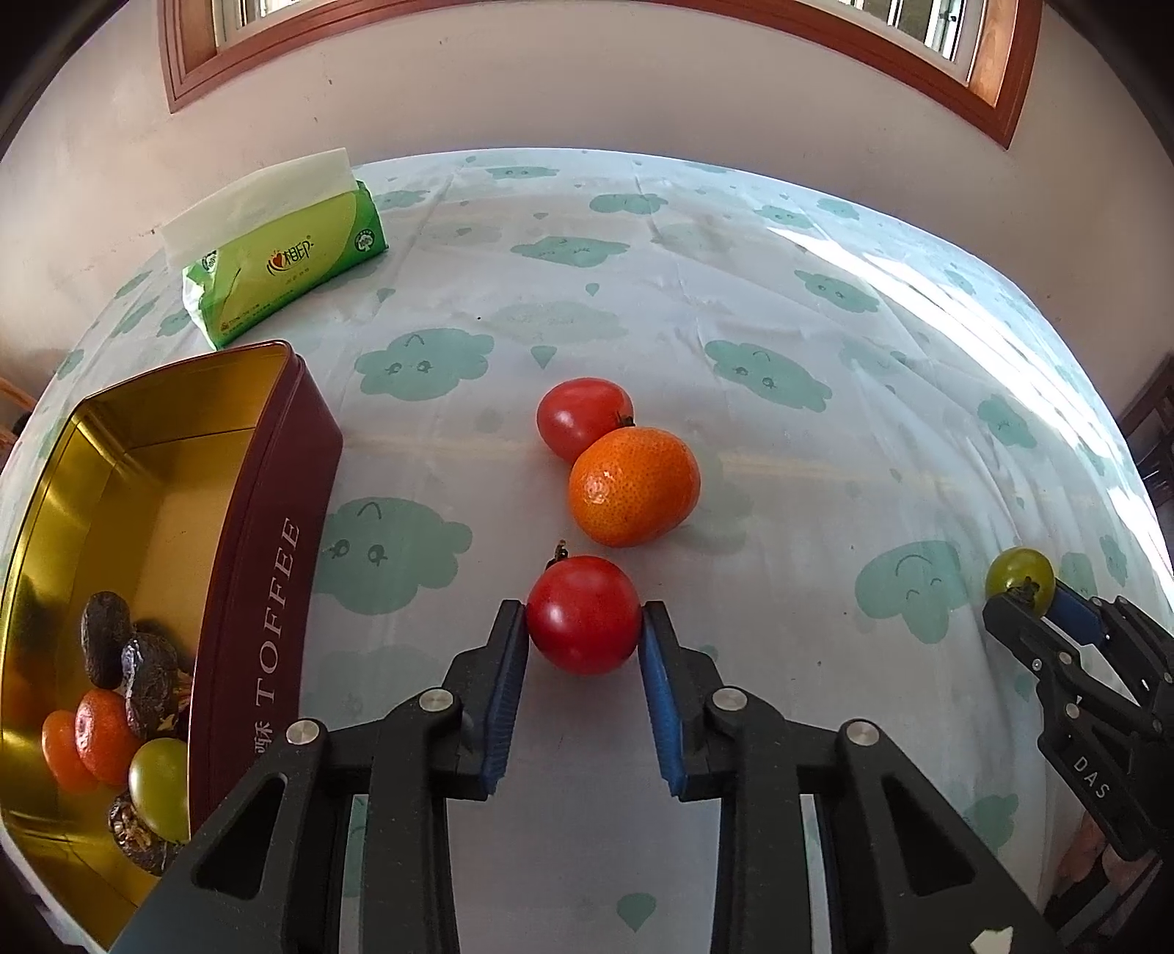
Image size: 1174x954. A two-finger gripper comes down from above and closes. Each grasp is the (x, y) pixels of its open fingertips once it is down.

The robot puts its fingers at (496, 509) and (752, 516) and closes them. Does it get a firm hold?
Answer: Yes

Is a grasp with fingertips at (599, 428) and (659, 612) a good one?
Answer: Yes

